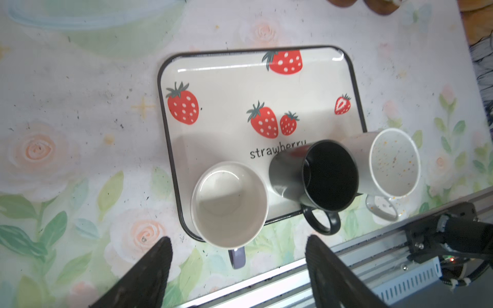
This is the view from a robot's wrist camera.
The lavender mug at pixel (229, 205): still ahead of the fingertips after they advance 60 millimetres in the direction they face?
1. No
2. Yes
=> 2. Yes
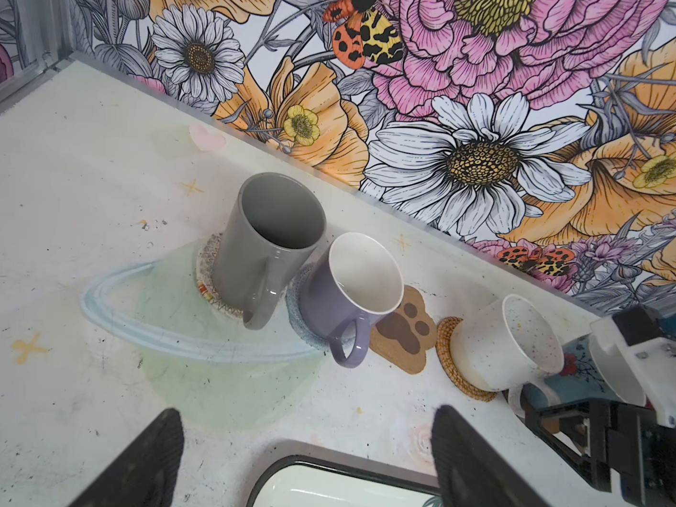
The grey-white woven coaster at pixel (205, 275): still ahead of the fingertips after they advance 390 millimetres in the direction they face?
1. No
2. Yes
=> 1. No
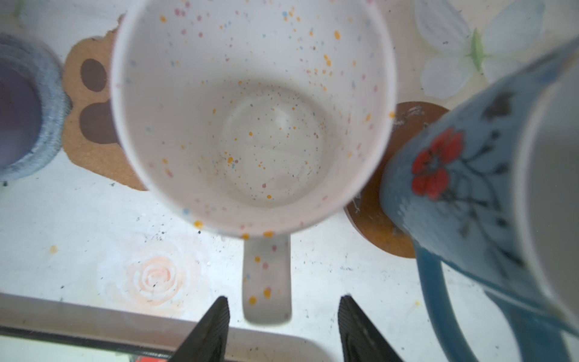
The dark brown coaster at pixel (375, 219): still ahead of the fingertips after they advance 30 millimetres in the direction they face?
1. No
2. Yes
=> 2. Yes
